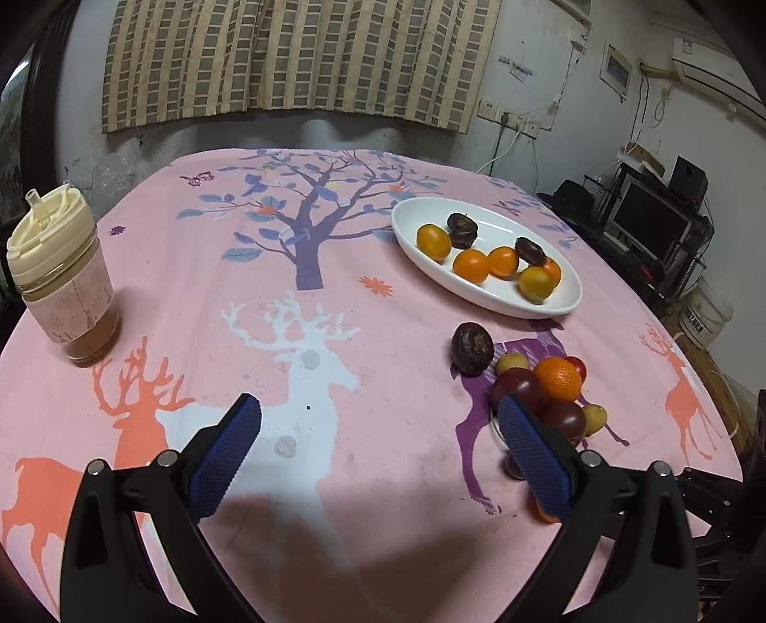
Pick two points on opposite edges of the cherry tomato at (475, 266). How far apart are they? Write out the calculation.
Physical span ≈ 3.6 cm
Opposite edges: (456, 256), (488, 274)
Apparent span = √((488 - 456)² + (274 - 256)²) = 37 px
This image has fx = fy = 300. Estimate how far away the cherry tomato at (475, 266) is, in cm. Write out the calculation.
Depth = focal length × physical span / apparent span = 300 × 3.6 / 37 = 29.2 cm
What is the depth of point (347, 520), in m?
0.125
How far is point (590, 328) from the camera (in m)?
0.289
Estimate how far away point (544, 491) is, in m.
0.065
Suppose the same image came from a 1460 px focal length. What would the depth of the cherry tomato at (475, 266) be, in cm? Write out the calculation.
Depth = focal length × physical span / apparent span = 1460 × 3.6 / 37 = 142.1 cm
